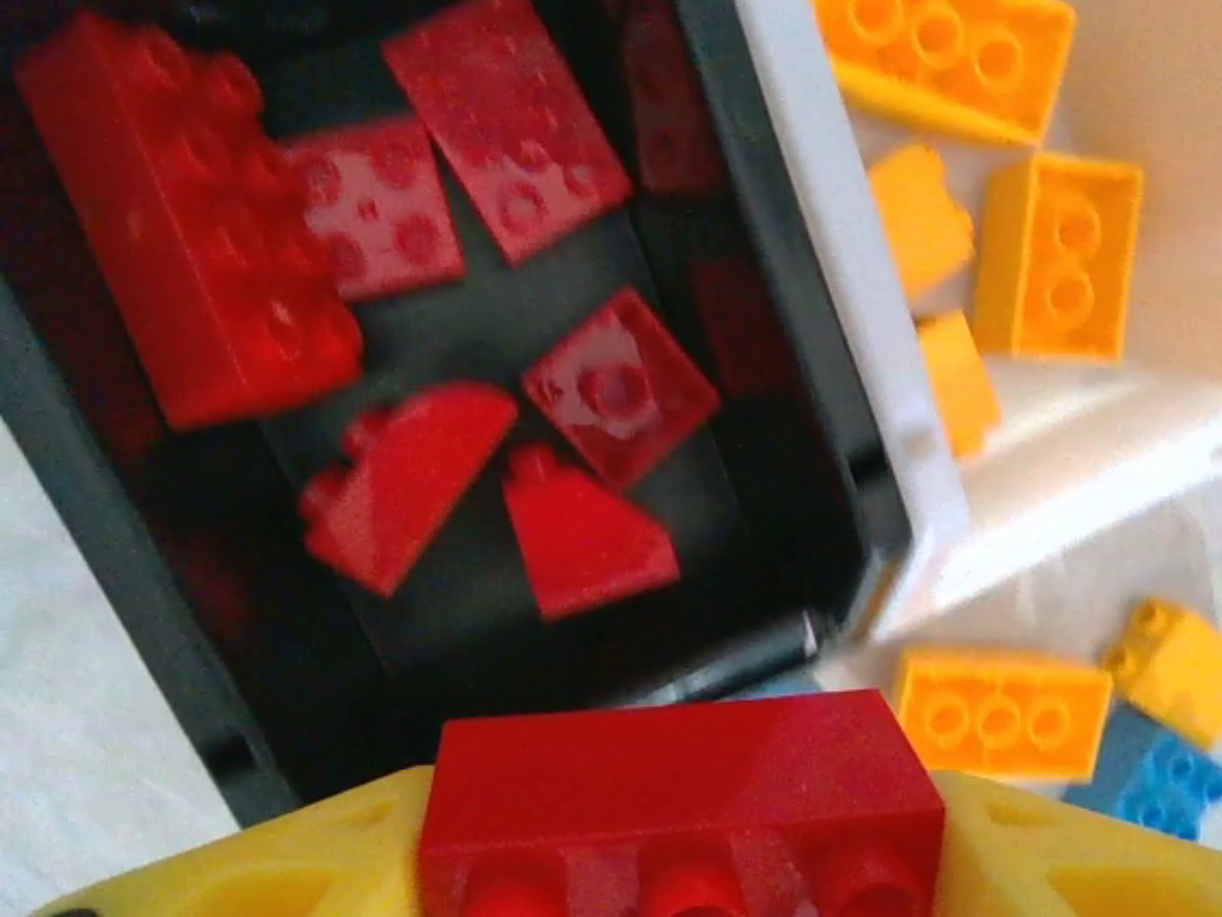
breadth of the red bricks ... 3.7 centimetres.
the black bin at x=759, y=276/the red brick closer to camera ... The red brick.
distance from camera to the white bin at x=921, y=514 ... 14.5 centimetres.
